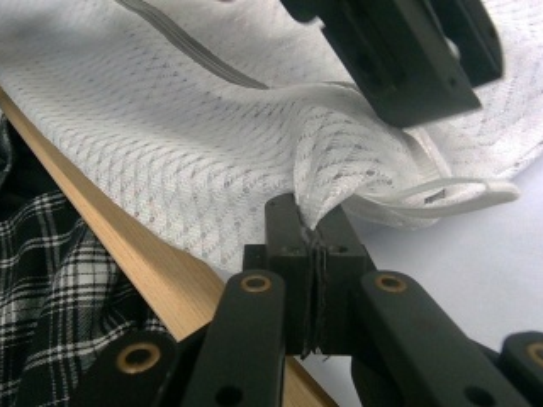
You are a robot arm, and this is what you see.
What's farther from the viewpoint: the spot at pixel <97, 299> or the spot at pixel <496, 68>?
(1) the spot at pixel <496, 68> (2) the spot at pixel <97, 299>
(2) the spot at pixel <97, 299>
Find the distance between the spot at pixel <235, 304> and the camera.
(1) 13.9 centimeters (2) 29.9 centimeters (3) 64.2 centimeters (4) 6.5 centimeters
(4) 6.5 centimeters
What's the camera's distance to the spot at pixel <104, 326>?
(1) 21.7 centimeters (2) 15.3 centimeters
(1) 21.7 centimeters
Camera-to-spot at pixel <430, 306> range?
(1) 15.2 centimeters (2) 6.3 centimeters (3) 9.8 centimeters (4) 23.7 centimeters
(2) 6.3 centimeters
How far does the spot at pixel <496, 68> sit from the spot at pixel <235, 304>?
(1) 19.6 centimeters (2) 8.9 centimeters (3) 29.1 centimeters (4) 13.2 centimeters
(2) 8.9 centimeters
